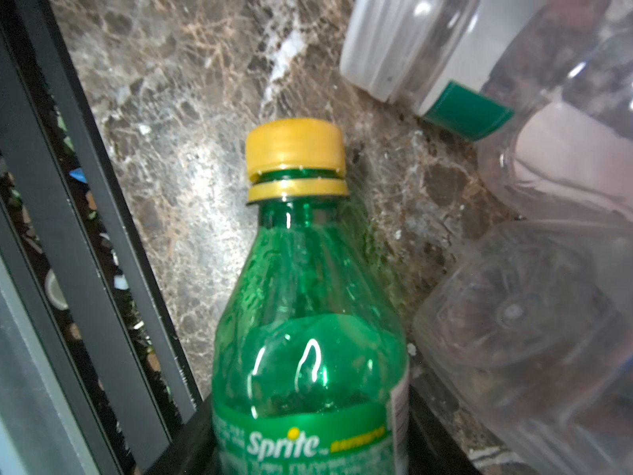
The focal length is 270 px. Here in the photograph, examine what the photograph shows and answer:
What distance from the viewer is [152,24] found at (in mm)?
109

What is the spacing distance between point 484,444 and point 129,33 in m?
0.23

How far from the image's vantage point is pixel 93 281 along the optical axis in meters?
0.12

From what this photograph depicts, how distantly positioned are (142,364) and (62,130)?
10.4 centimetres

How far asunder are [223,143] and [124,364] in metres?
0.11

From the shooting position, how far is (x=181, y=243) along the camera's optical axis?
0.12m

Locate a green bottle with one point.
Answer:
(304,329)

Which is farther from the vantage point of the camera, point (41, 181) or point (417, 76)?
point (41, 181)

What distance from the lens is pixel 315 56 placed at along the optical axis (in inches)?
4.35

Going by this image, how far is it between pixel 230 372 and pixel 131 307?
0.09m

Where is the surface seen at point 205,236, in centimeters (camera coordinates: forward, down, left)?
(11.7, 0.0, 4.9)

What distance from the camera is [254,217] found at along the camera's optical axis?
0.379 feet

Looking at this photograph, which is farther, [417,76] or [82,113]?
[82,113]

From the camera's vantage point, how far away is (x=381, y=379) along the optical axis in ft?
0.20

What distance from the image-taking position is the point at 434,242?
0.382 ft

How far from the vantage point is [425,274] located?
118mm

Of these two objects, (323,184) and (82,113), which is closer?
(323,184)

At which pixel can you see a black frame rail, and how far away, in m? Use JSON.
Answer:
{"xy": [70, 206], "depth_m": 0.115}

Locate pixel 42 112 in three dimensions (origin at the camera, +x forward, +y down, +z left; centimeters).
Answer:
(11.2, -5.0, 11.7)
